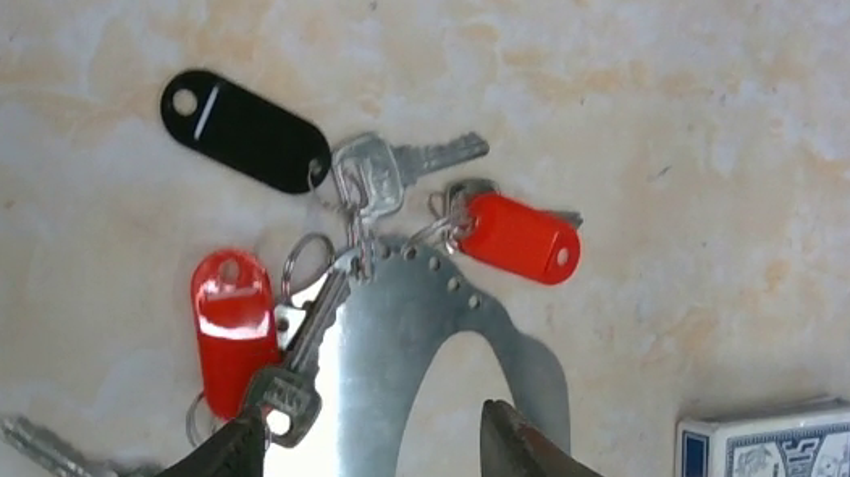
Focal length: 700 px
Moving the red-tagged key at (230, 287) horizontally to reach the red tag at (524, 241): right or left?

right

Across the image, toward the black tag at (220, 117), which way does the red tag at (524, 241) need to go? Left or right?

left

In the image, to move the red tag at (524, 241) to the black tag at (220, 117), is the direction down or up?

up

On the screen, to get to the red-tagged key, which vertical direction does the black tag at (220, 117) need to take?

down

